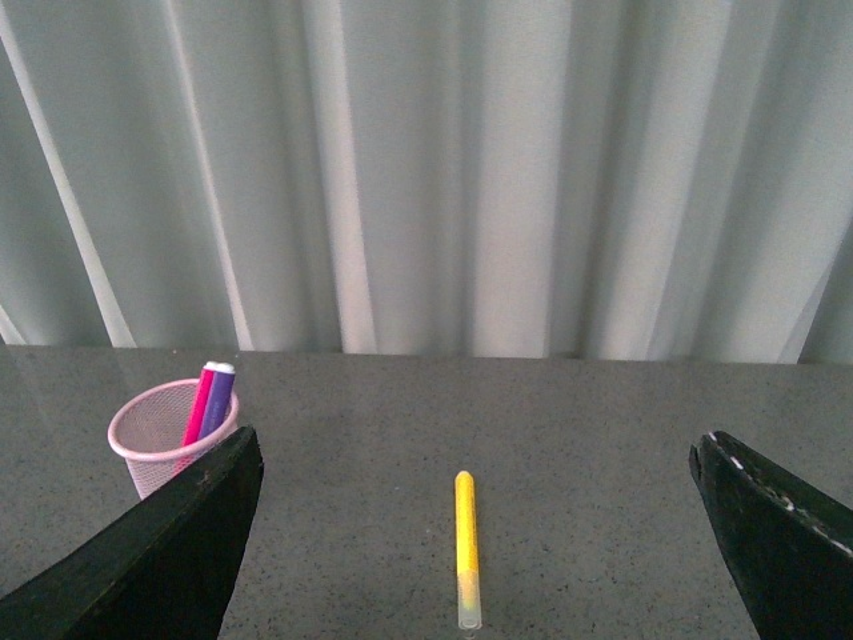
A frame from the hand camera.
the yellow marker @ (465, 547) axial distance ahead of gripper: 18.1 cm
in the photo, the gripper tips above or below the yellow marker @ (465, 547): above
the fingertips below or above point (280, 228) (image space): below
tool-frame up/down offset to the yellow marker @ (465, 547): down by 26.8 cm
